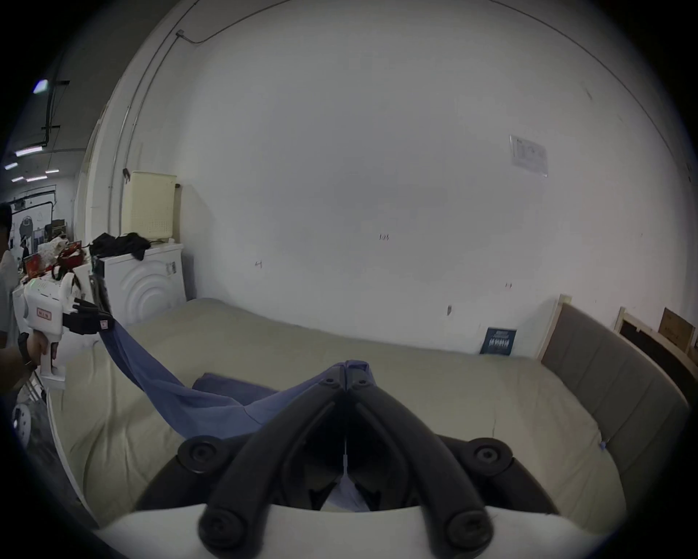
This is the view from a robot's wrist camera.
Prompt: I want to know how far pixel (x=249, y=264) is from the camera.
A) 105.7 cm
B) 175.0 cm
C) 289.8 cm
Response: A

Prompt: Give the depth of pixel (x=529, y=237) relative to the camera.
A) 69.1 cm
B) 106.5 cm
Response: A

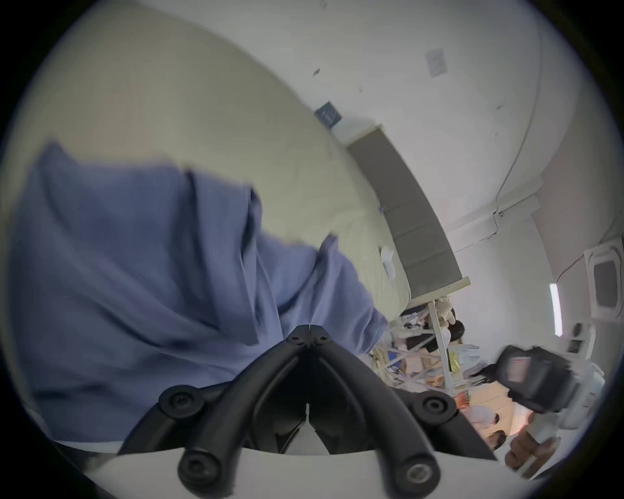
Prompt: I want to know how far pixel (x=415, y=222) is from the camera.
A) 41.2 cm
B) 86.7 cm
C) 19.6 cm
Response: B

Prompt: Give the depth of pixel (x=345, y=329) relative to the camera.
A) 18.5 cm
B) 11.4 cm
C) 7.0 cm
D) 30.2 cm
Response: A

